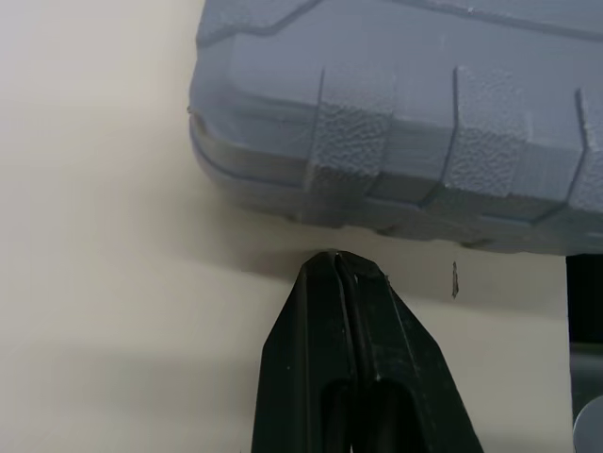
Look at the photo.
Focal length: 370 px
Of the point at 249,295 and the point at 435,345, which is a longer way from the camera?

Farther: the point at 249,295

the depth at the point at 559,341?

4.1 inches, roughly.

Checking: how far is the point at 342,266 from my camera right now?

Roughly 3.1 inches from the viewpoint.

